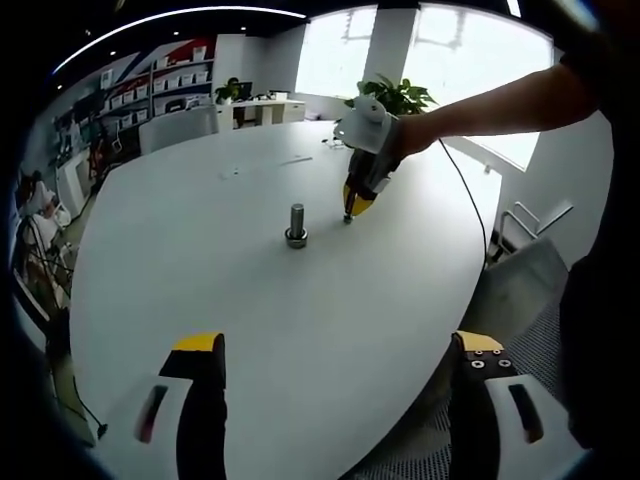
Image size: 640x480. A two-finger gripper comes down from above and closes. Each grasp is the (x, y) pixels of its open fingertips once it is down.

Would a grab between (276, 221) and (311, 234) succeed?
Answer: Yes

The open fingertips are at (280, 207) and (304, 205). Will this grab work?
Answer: No

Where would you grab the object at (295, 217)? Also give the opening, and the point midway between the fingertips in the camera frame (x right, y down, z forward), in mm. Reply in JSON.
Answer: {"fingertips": [[279, 223], [314, 226]], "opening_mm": 51, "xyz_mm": [-49, -28, 305]}

